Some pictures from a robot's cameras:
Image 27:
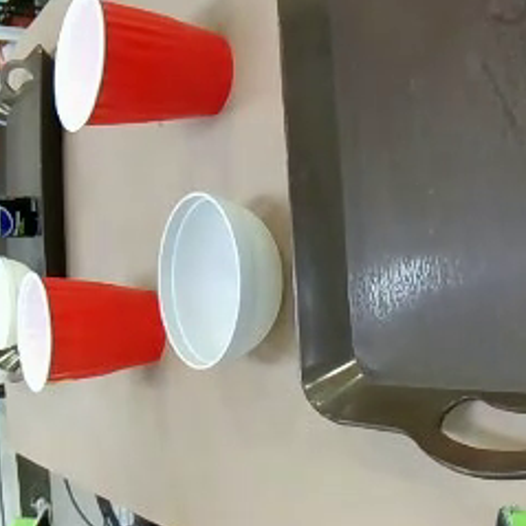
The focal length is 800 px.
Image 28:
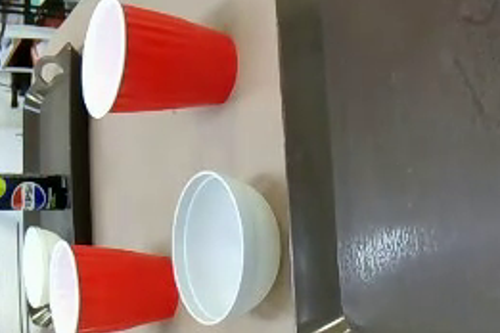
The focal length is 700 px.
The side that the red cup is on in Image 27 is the left.
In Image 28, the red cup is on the left.
